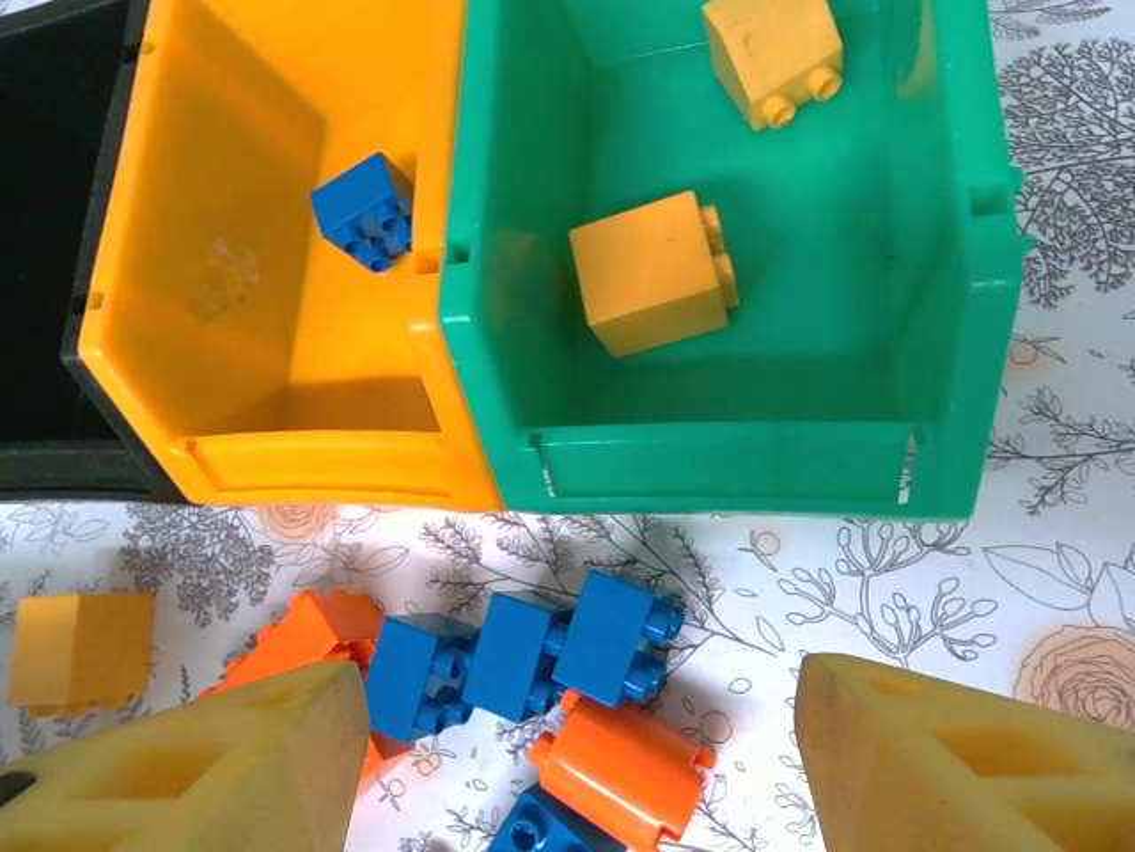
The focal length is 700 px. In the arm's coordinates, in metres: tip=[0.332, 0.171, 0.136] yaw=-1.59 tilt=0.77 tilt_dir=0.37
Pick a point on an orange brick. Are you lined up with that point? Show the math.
Orange brick: pixel (623, 769)
Going straight down, the gripper lands at: (719, 646)
Gap right in the picture ≈ -0.022 m
Gap up in the picture ≈ -0.029 m
Picture right, in the arm's axes = (cos(yaw), sin(yaw)) = (cos(-1.59), sin(-1.59)) = (-0.019, -1.000)
Picture up, in the arm's axes = (-sin(yaw), cos(yaw)) = (1.000, -0.019)
Move = gap right × picture right + gap up × picture up = -0.022 × (-0.019, -1.000) + (-0.029) × (1.000, -0.019) = (-0.029, 0.023) m
New position = tip + move = (0.332, 0.171) + (-0.029, 0.023) = (0.303, 0.194) m
Length of the move = √((-0.029)² + 0.023²) = 0.037 m
Lined up (within 0.02 m)? 0.037 ≥ 0.02, so no
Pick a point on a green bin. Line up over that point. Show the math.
Green bin: pixel (727, 471)
Going straight down, the gripper lands at: (719, 646)
Gap right in the picture ≈ 0.011 m
Gap up in the picture ≈ 0.043 m
Picture right, in the arm's axes = (cos(yaw), sin(yaw)) = (cos(-1.59), sin(-1.59)) = (-0.019, -1.000)
Picture up, in the arm's axes = (-sin(yaw), cos(yaw)) = (1.000, -0.019)
Move = gap right × picture right + gap up × picture up = 0.011 × (-0.019, -1.000) + 0.043 × (1.000, -0.019) = (0.043, -0.012) m
New position = tip + move = (0.332, 0.171) + (0.043, -0.012) = (0.375, 0.159) m
Length of the move = √(0.043² + (-0.012)²) = 0.045 m
Lined up before moving (within 0.02 m)? 0.045 ≥ 0.02, so no
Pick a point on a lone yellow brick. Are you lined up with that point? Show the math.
Lone yellow brick: pixel (80, 646)
Going straight down, the gripper lands at: (719, 646)
Gap right in the picture ≈ -0.225 m
Gap up in the picture ≈ 0.001 m
Picture right, in the arm's axes = (cos(yaw), sin(yaw)) = (cos(-1.59), sin(-1.59)) = (-0.019, -1.000)
Picture up, in the arm's axes = (-sin(yaw), cos(yaw)) = (1.000, -0.019)
Move = gap right × picture right + gap up × picture up = -0.225 × (-0.019, -1.000) + 0.001 × (1.000, -0.019) = (0.005, 0.225) m
New position = tip + move = (0.332, 0.171) + (0.005, 0.225) = (0.337, 0.396) m
Length of the move = √(0.005² + 0.225²) = 0.225 m
Lined up (within 0.02 m)? 0.225 ≥ 0.02, so no
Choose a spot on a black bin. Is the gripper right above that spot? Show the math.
Black bin: pixel (54, 267)
Going straight down, the gripper lands at: (719, 646)
Gap right in the picture ≈ -0.277 m
Gap up in the picture ≈ 0.162 m
Picture right, in the arm's axes = (cos(yaw), sin(yaw)) = (cos(-1.59), sin(-1.59)) = (-0.019, -1.000)
Picture up, in the arm's axes = (-sin(yaw), cos(yaw)) = (1.000, -0.019)
Move = gap right × picture right + gap up × picture up = -0.277 × (-0.019, -1.000) + 0.162 × (1.000, -0.019) = (0.167, 0.274) m
New position = tip + move = (0.332, 0.171) + (0.167, 0.274) = (0.499, 0.445) m
Length of the move = √(0.167² + 0.274²) = 0.321 m
Lined up (within 0.02 m)? 0.321 ≥ 0.02, so no
